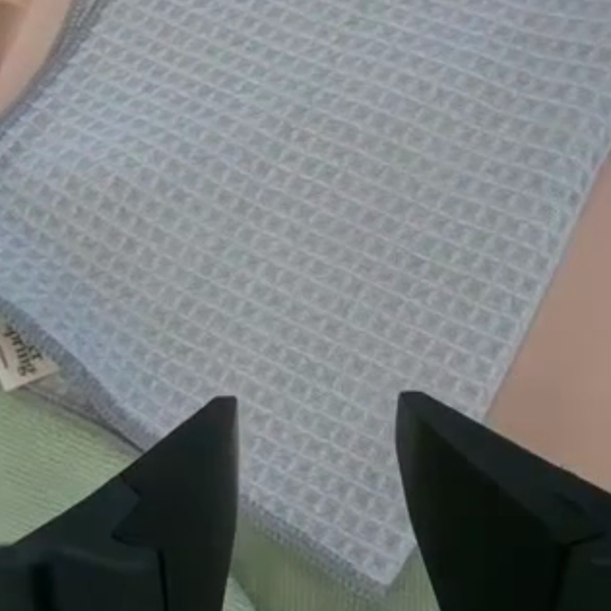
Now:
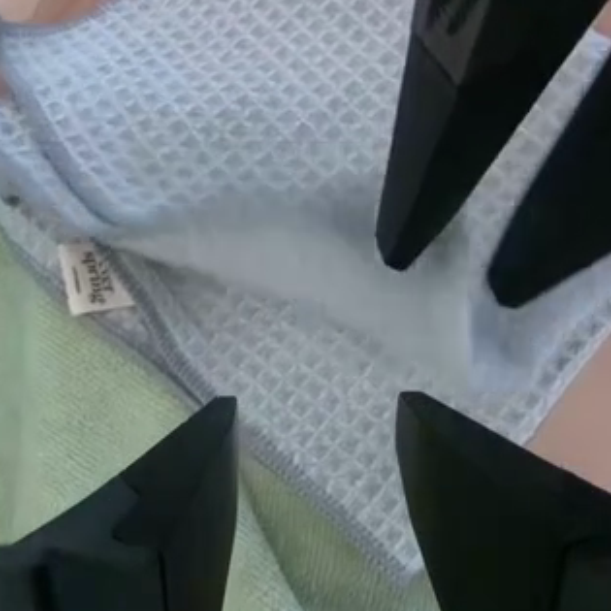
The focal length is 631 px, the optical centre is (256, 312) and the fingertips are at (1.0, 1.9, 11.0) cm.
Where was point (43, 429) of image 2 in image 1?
[0, 506]
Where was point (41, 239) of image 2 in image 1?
out of view
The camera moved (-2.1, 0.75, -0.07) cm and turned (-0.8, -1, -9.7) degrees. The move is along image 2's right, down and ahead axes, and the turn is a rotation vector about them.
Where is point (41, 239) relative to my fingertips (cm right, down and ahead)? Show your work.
Match in image 1: out of view, so can't triangulate
Depth by eye ≈ 21.5 cm
Right of the camera = (x − centre x) × depth ÷ focal length = (41 − 256) × 21.5 ÷ 631 = -7.3 cm
Down from the camera = (y − centre y) × depth ÷ focal length = (239 − 312) × 21.5 ÷ 631 = -2.5 cm
Offset = (right, down, depth) − fingertips = (-7.3, -2.5, 21.5) − (1.0, 1.9, 11.0) = (-8.3, -4.4, 10.5) cm
Is that point where the fingertips would close? no
